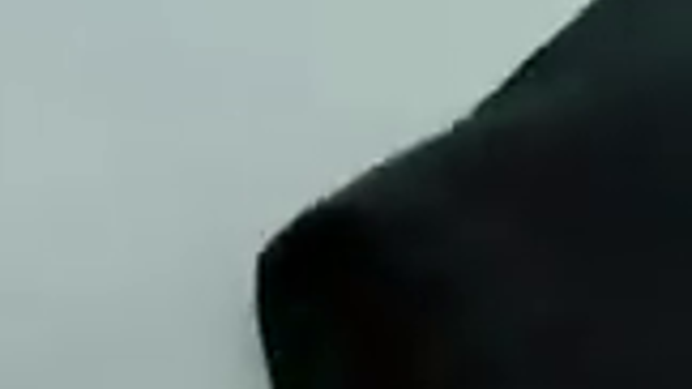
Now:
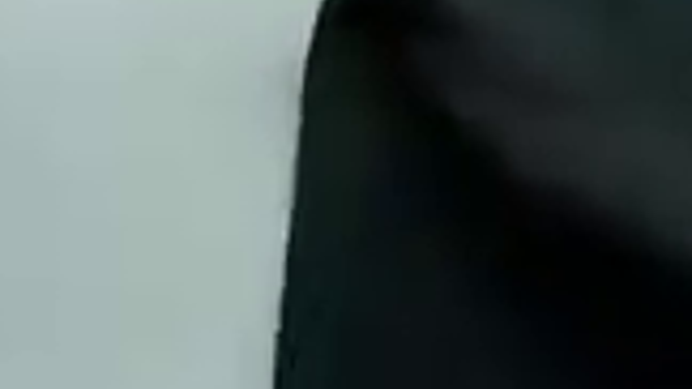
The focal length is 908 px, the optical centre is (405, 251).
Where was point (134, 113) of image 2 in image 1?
out of view
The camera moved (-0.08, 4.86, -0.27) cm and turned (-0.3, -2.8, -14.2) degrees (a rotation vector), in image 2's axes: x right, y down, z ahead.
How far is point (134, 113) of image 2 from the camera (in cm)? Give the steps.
Match in image 1: out of view, so can't triangulate
Depth by eye ≈ 18.8 cm
